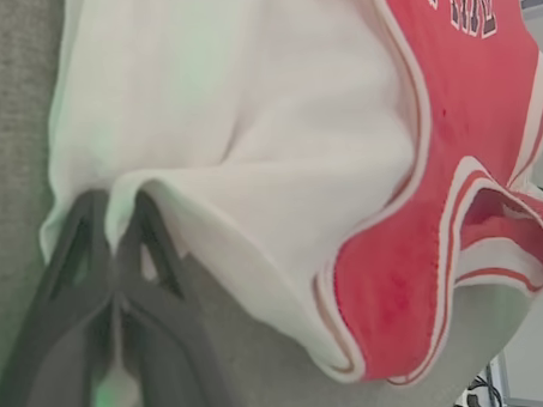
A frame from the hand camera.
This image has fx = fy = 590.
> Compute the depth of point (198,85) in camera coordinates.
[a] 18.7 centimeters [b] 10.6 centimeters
b
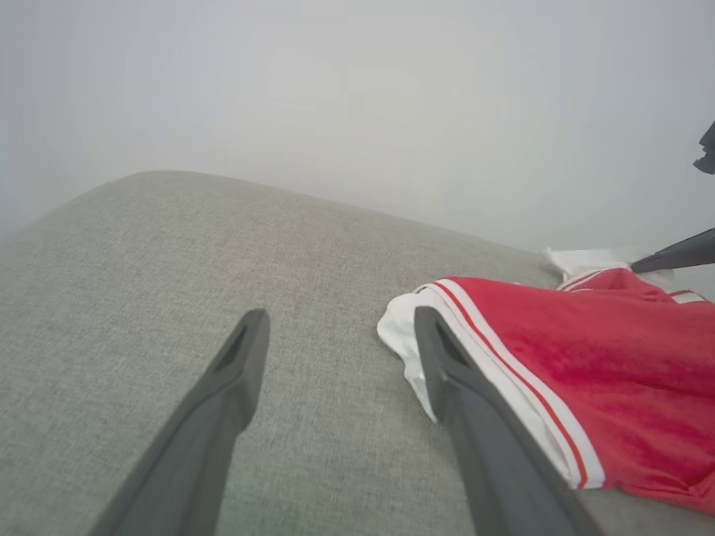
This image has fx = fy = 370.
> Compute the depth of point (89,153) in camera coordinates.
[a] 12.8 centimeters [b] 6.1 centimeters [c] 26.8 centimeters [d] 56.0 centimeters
d
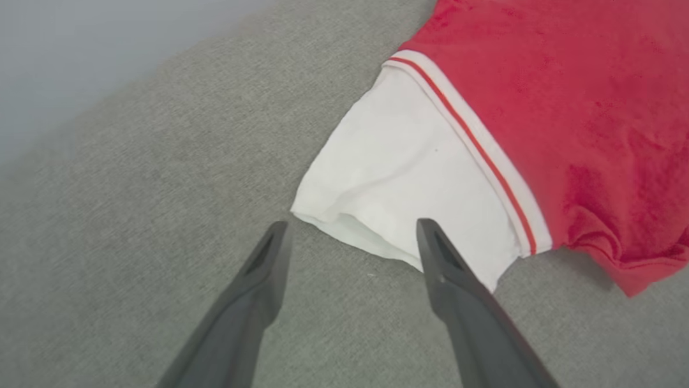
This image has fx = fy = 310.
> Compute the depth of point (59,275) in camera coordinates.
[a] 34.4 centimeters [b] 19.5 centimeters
b
